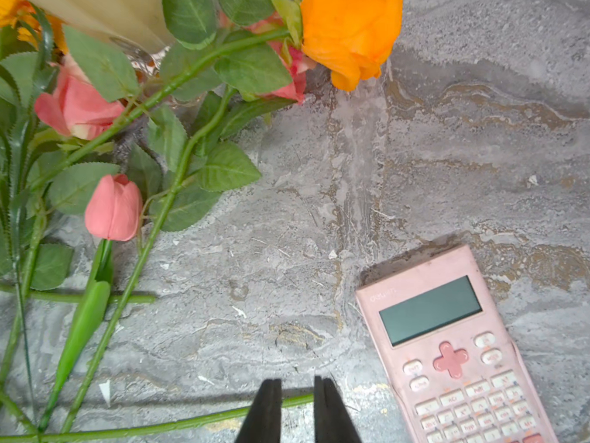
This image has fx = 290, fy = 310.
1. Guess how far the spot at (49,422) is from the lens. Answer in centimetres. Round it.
24 cm
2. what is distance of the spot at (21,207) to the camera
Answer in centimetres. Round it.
21 cm
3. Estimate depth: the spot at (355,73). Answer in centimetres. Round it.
18 cm
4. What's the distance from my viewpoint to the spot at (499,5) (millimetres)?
212 mm
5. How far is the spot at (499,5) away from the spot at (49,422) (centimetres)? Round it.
47 cm
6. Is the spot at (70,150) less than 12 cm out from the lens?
Nope
